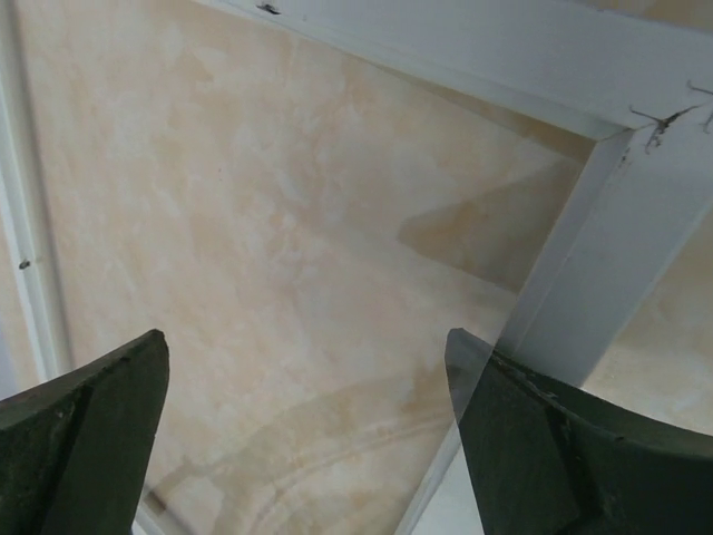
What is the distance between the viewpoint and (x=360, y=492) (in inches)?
9.24

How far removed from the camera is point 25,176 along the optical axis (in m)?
0.292

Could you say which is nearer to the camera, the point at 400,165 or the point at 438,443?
the point at 400,165

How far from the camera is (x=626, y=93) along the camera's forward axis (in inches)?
3.94

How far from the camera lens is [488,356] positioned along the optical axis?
0.120 meters

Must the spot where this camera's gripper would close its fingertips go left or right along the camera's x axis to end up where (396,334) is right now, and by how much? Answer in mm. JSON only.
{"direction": "right", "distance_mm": 30}

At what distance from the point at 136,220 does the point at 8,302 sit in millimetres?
312

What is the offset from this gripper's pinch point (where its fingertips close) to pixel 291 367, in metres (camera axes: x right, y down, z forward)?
(-0.016, 0.026, 0.081)

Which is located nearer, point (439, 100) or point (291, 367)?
point (439, 100)

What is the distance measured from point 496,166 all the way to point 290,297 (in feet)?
0.352

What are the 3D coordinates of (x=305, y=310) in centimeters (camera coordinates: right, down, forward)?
(-2.2, 1.9, 20.9)

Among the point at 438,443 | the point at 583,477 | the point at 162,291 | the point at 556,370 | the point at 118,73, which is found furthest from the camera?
the point at 162,291

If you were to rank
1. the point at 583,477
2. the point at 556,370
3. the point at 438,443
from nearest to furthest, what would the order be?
the point at 583,477, the point at 556,370, the point at 438,443

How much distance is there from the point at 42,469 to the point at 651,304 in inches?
5.60

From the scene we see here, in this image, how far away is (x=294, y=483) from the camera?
266 mm

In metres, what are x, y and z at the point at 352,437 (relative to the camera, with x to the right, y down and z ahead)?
(-0.002, 0.078, 0.222)

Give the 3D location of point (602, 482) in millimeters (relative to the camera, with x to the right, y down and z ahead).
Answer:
(35, 31, 72)

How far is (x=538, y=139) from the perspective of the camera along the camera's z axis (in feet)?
0.430

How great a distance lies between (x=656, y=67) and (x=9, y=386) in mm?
740

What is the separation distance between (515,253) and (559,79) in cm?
5.5

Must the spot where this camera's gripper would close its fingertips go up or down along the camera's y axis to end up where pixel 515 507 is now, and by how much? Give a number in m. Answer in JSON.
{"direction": "down", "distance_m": 0.028}

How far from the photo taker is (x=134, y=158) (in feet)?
0.788

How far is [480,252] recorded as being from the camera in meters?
0.152

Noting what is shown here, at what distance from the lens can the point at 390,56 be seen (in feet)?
0.405

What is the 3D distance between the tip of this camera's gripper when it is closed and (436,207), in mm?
58

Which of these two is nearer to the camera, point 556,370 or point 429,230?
point 556,370

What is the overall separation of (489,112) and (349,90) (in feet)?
0.153
